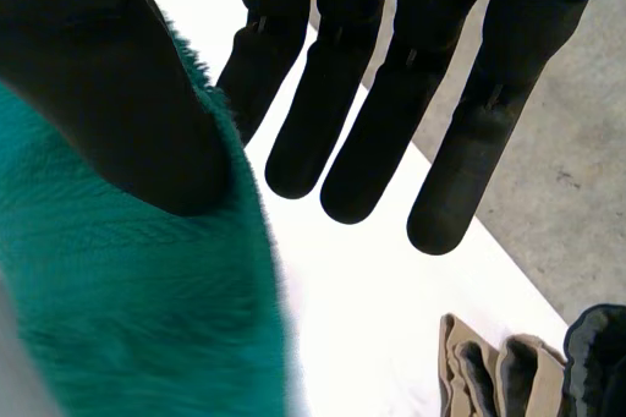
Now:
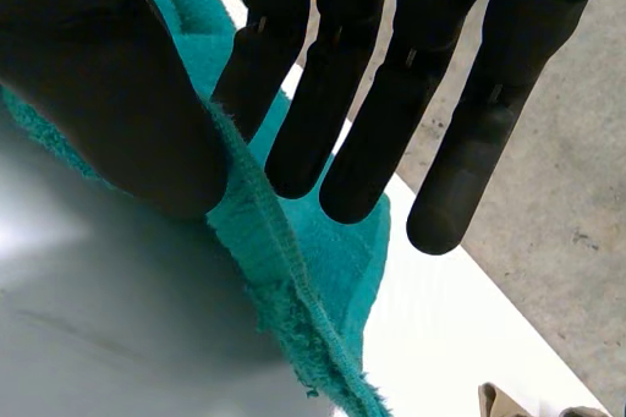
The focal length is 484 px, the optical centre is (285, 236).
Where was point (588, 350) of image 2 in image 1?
[565, 283]
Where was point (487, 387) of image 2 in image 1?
[448, 316]
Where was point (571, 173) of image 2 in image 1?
[558, 111]
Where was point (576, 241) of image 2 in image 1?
[559, 180]
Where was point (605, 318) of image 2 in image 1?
[583, 254]
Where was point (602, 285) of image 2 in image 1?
[581, 222]
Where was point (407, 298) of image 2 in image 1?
[380, 237]
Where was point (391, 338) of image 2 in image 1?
[358, 273]
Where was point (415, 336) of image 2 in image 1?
[382, 272]
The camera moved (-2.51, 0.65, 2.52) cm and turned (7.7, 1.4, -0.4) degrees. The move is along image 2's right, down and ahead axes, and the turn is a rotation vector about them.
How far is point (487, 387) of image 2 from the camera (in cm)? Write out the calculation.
In image 1: (448, 316)
Lens distortion: small
Corrected for the turn = (448, 316) rotated by (-7.7, -1.4, 0.4) degrees = (439, 385)
Disparity in x = 439 - 487 = -48 px
Pixels from centre = 439 - 285 = 154 px
Depth = (focal length · move right - pixels from centre · move ahead) / disparity = (484 · (-2.51) - 154 · 2.52) / (-48) = (-1214.84 - 388.08) / (-48) = -1602.92 / (-48) = 33.4 cm
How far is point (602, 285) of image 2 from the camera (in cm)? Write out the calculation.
In image 1: (581, 222)
Lens distortion: small
Corrected for the turn = (581, 222) rotated by (-7.7, -1.4, 0.4) degrees = (566, 289)
Disparity in x = 566 - 602 = -36 px
Pixels from centre = 566 - 285 = 281 px
Depth = (focal length · move right - pixels from centre · move ahead) / disparity = (484 · (-2.51) - 281 · 2.52) / (-36) = (-1214.84 - 708.12) / (-36) = -1922.96 / (-36) = 53.4 cm
